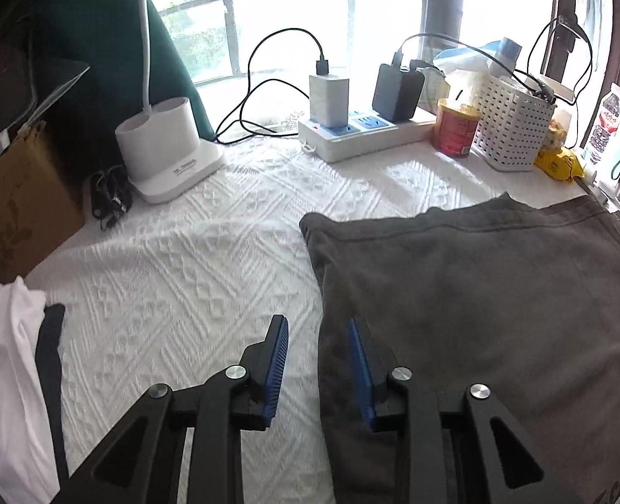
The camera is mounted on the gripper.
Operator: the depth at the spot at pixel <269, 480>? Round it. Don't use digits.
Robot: nine centimetres
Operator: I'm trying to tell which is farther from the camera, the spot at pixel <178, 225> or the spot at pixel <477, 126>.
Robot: the spot at pixel <477, 126>
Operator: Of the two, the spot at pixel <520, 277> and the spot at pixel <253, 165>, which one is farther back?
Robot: the spot at pixel <253, 165>
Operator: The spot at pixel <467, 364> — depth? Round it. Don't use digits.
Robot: twelve centimetres
